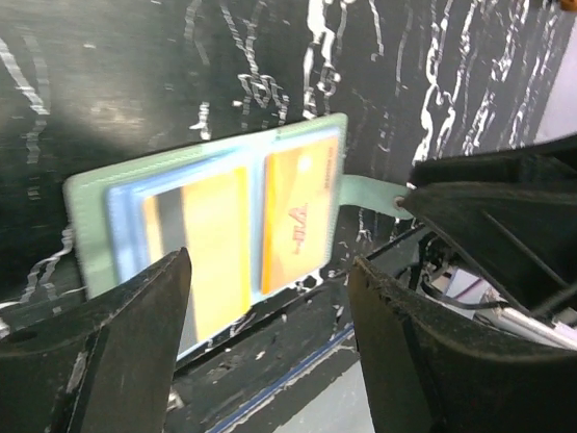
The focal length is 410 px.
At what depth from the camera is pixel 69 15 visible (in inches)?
4.74

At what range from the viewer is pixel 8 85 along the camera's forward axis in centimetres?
11.6

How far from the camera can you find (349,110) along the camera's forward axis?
0.807 ft

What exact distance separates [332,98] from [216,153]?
0.279ft

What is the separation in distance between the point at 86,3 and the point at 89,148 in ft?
0.15

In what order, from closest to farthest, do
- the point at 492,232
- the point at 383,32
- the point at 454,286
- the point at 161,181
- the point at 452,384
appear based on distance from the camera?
1. the point at 452,384
2. the point at 161,181
3. the point at 492,232
4. the point at 383,32
5. the point at 454,286

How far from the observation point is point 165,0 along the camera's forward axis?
0.14m

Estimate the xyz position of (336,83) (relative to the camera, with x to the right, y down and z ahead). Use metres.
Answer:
(0.027, -0.074, 0.228)

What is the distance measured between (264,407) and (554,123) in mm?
616

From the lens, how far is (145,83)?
14.7 cm

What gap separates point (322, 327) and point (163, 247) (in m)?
0.20

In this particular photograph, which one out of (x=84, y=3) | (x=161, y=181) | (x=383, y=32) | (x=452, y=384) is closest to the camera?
(x=452, y=384)

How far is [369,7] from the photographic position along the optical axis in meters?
0.23

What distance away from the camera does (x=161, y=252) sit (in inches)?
6.71

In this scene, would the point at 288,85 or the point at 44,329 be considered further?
the point at 288,85

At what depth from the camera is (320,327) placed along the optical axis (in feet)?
1.08

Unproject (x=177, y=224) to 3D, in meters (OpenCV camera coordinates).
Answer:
(-0.047, 0.003, 0.171)

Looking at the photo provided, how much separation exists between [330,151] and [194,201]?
0.09 m

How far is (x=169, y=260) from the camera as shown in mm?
131

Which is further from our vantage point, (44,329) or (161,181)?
(161,181)

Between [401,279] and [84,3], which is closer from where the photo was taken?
[84,3]

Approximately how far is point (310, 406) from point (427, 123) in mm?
265

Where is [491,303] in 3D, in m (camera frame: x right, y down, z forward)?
(0.210, 0.090, 0.429)
